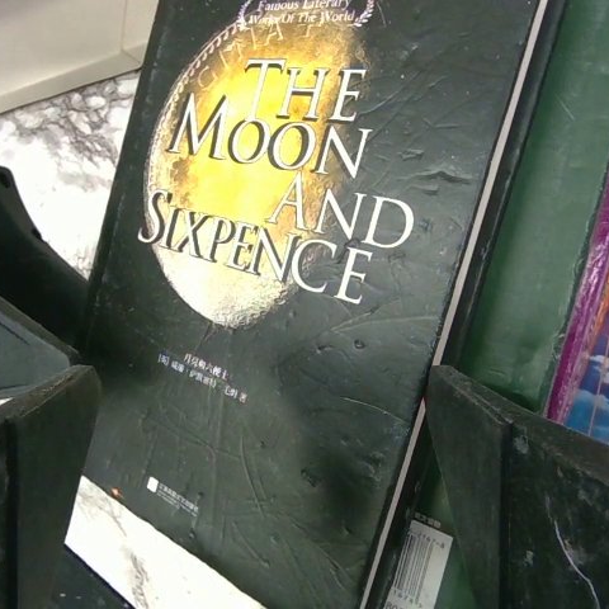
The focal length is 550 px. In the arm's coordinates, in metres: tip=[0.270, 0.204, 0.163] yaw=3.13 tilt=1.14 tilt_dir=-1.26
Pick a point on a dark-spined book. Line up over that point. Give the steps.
Dark-spined book: pixel (321, 117)
Spot straight below the gripper: (299, 378)
Error right in the image ≈ 0.013 m
Error up in the image ≈ 0.078 m
Image right, in the arm's axes = (cos(yaw), sin(yaw)) = (cos(3.13), sin(3.13)) = (-1.000, 0.012)
Image up, in the arm's axes = (-sin(yaw), cos(yaw)) = (-0.012, -1.000)
Move = error right × image right + error up × image up = 0.013 × (-1.000, 0.012) + 0.078 × (-0.012, -1.000) = (-0.014, -0.078) m
New position = tip + move = (0.270, 0.204) + (-0.014, -0.078) = (0.256, 0.126) m
Length of the move = √((-0.014)² + (-0.078)²) = 0.079 m
Lined up before moving (within 0.02 m)? 0.079 ≥ 0.02, so no
